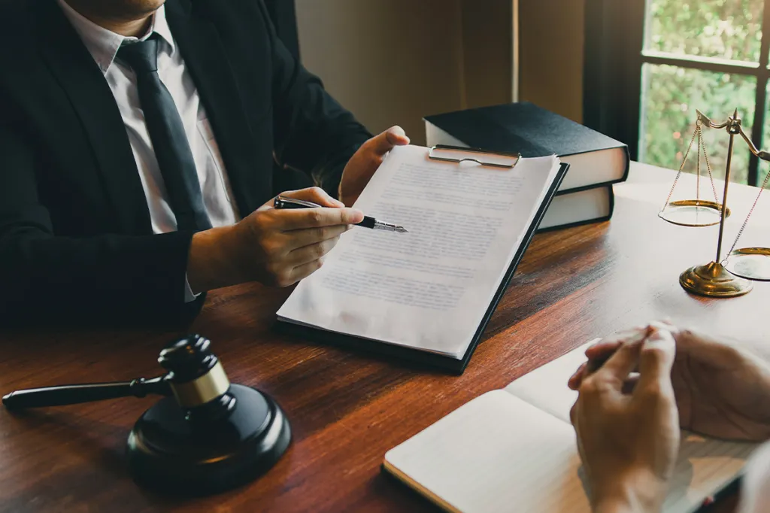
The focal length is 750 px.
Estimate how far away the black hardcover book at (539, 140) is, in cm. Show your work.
Opposite edges: (429, 115), (622, 181)
True span ≈ 36.0 cm
Span in pixels = √((622 - 429)² + (181 - 115)²) = 204 px
Distance = focal length · true span / span in pixels = 750 · 36.0 / 204 = 132.4 cm
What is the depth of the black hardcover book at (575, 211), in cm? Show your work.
Opposite edges: (545, 214), (614, 202)
True span ≈ 12.1 cm
Span in pixels = √((614 - 545)² + (214 - 202)²) = 70 px
Distance = focal length · true span / span in pixels = 750 · 12.1 / 70 = 129.6 cm
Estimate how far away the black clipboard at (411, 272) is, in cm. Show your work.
Opposite edges: (552, 154), (440, 369)
True span ≈ 31.5 cm
Span in pixels = √((552 - 440)² + (369 - 154)²) = 242 px
Distance = focal length · true span / span in pixels = 750 · 31.5 / 242 = 97.6 cm
